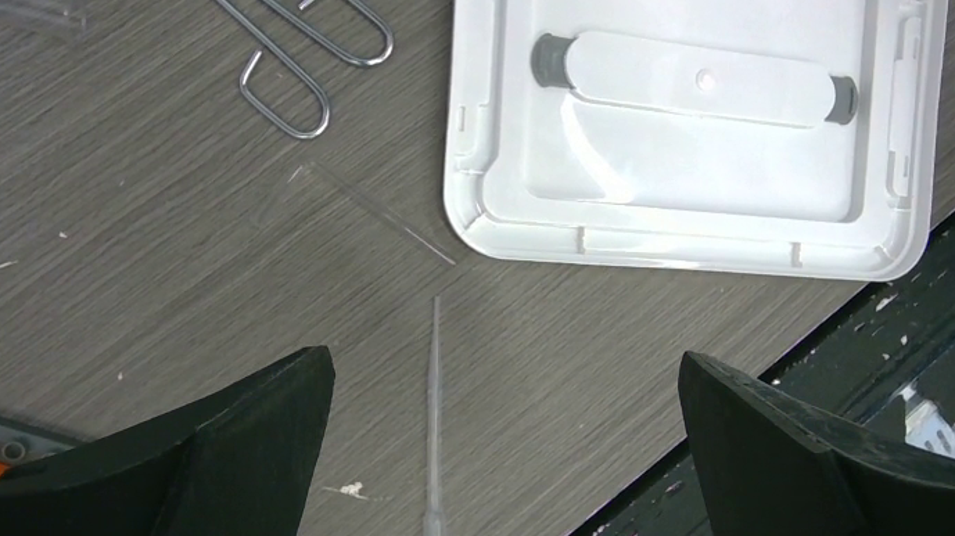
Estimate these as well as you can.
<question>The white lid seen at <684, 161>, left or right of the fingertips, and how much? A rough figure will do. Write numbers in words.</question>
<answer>ten centimetres to the right</answer>
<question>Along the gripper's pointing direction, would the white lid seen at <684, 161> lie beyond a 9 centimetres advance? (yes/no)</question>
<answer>yes</answer>
